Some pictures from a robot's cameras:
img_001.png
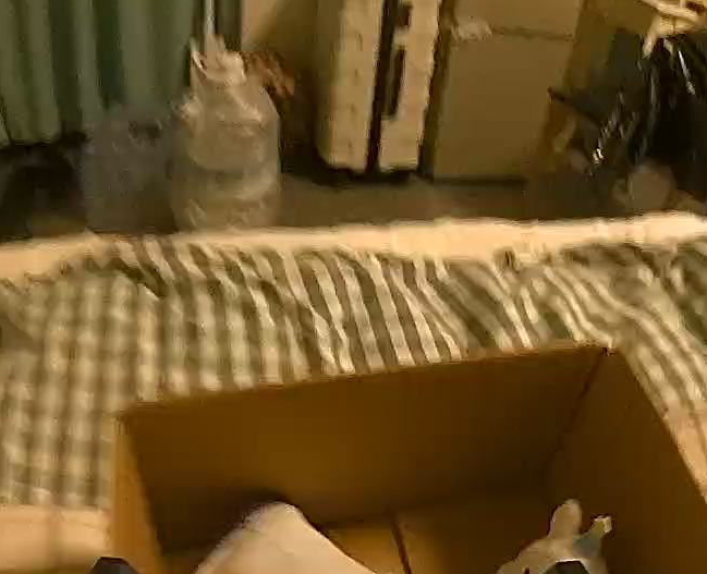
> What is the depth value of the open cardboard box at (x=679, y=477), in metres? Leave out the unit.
0.24
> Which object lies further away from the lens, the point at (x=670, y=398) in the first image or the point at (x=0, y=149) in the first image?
point at (x=0, y=149) in the first image
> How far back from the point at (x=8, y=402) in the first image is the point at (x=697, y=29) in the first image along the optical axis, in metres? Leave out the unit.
0.92
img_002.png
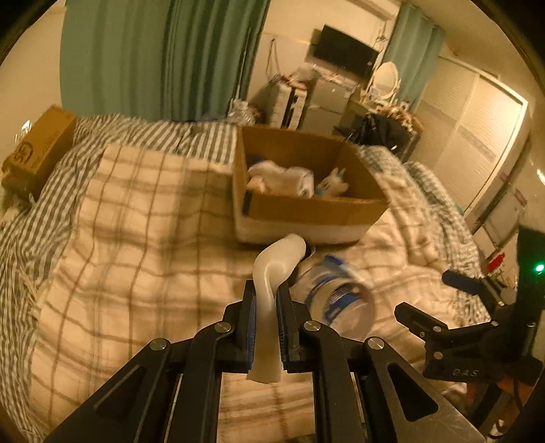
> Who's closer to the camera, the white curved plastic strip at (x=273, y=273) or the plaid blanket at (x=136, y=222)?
white curved plastic strip
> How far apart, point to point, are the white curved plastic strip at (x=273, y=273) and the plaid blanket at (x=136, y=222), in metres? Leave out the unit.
0.25
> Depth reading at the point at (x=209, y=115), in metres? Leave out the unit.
1.87
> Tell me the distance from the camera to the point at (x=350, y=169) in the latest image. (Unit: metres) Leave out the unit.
0.36
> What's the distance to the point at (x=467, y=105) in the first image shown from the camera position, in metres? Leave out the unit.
1.89
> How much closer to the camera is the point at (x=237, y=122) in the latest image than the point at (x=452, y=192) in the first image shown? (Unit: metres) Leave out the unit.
0.51
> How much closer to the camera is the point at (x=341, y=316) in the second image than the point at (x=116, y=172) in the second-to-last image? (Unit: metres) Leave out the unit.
1.48
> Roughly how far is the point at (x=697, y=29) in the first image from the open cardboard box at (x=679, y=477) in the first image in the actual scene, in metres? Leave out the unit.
1.36
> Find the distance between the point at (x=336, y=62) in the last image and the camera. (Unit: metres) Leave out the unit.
1.58
